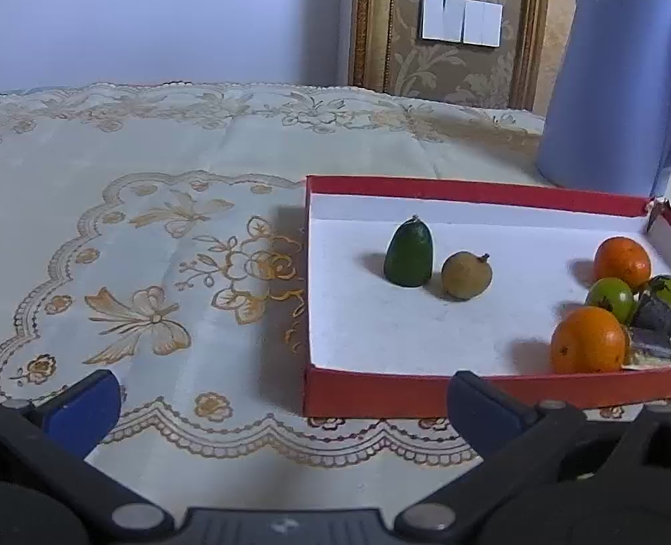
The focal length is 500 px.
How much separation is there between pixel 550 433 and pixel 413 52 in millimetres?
909

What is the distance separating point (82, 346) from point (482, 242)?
0.276m

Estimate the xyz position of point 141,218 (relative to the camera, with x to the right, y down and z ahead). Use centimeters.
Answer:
(-14.4, -4.0, 35.0)

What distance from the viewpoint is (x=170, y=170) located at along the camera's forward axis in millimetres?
420

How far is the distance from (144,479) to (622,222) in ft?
1.333

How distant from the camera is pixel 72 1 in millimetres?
754

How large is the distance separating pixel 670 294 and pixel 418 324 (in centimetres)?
17.4

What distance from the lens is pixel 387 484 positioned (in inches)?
7.77

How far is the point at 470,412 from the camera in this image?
0.387 ft

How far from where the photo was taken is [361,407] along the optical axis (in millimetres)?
218

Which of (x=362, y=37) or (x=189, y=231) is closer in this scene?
(x=189, y=231)

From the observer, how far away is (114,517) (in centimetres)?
5.9

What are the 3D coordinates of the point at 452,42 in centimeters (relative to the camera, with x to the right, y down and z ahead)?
(23.6, -44.0, 87.1)

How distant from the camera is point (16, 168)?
41.2 cm

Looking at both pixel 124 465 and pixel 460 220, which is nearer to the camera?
pixel 124 465

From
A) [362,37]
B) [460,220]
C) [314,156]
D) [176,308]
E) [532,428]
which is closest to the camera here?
[532,428]

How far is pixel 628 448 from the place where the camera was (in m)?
0.071
